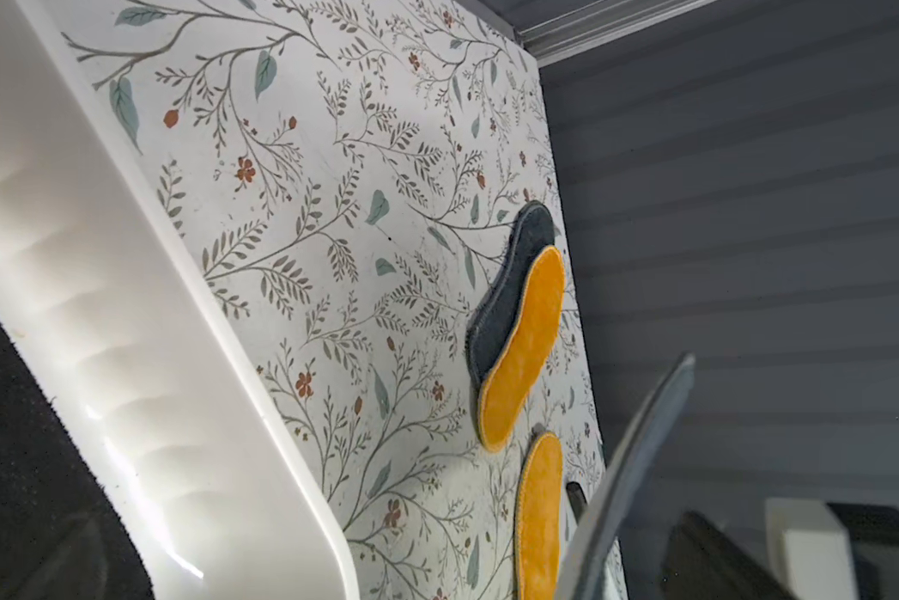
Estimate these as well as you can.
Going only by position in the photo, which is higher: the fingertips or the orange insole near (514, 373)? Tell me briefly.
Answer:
In the photo, the orange insole near (514, 373) appears higher than the fingertips.
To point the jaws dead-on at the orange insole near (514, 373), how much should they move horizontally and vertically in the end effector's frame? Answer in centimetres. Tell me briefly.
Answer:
The gripper should go 11.7cm to the right and 25.0cm down.
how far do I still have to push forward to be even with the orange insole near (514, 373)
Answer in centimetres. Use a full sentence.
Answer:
The approach-axis offset between the TCP and the orange insole near (514, 373) is 32.6cm.
